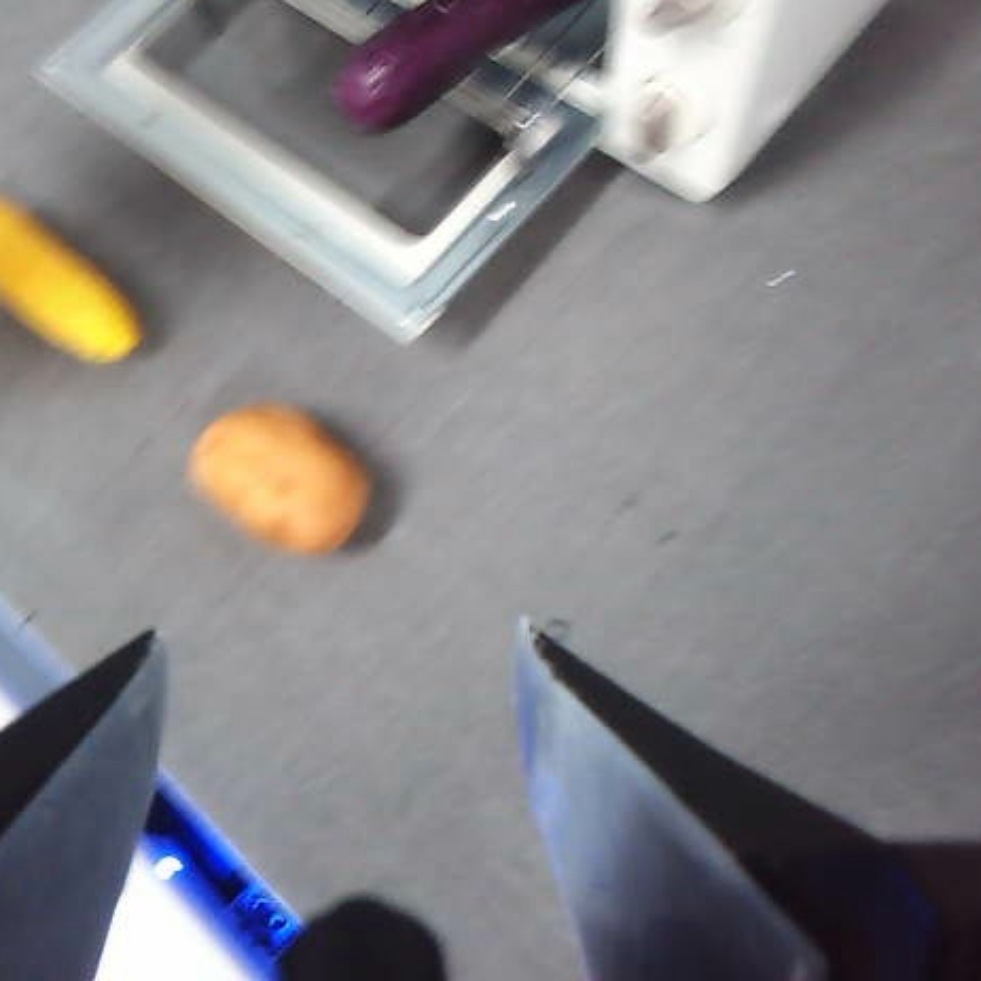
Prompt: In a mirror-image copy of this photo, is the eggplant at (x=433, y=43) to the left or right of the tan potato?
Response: Left.

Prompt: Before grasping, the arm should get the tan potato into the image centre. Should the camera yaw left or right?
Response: Left.

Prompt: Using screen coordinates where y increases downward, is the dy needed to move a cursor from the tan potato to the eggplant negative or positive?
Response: Negative.

